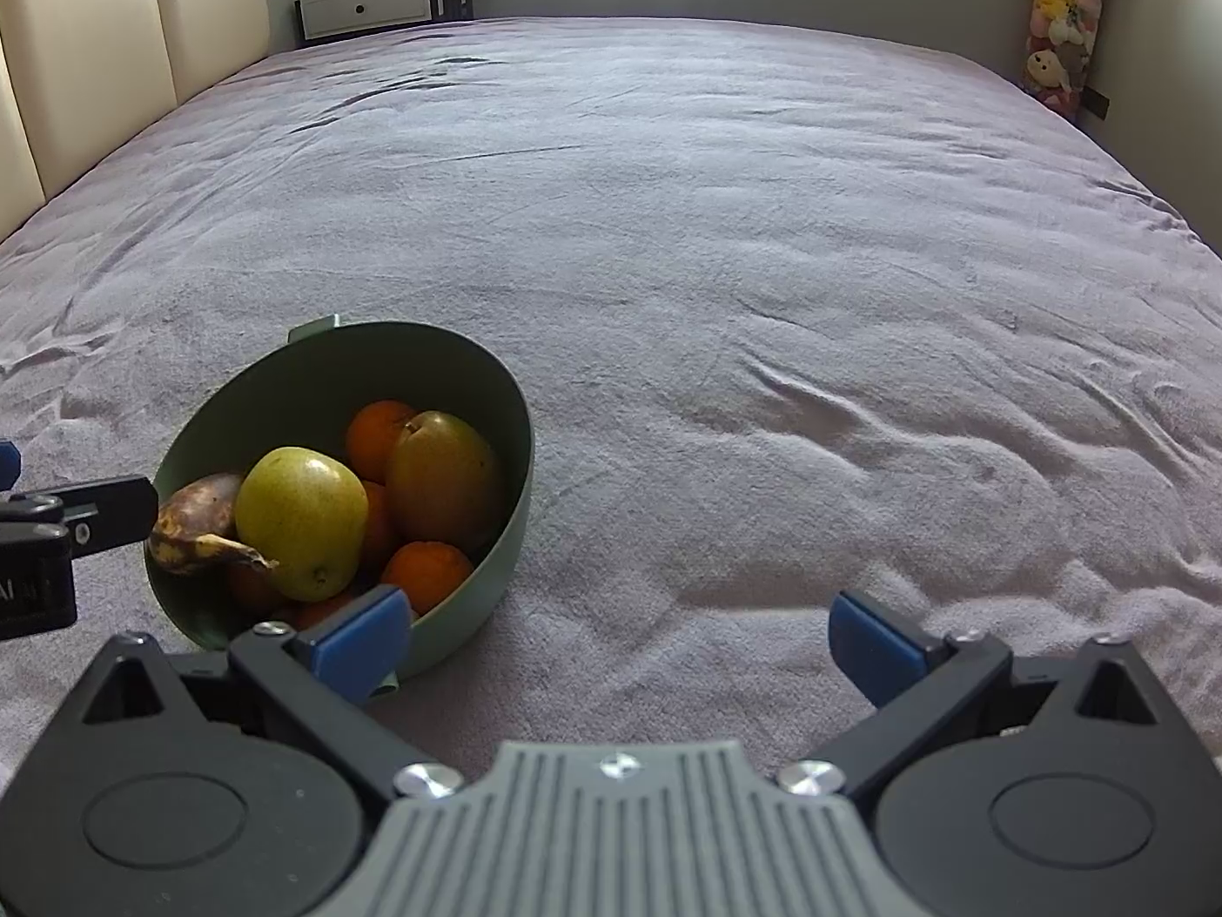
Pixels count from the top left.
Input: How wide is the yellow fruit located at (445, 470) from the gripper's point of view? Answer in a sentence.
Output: It measures about 55 millimetres.
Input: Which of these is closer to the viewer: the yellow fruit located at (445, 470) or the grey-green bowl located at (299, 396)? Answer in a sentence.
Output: The yellow fruit is nearer the lens.
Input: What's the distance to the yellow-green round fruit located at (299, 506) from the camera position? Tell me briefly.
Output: Around 242 millimetres.
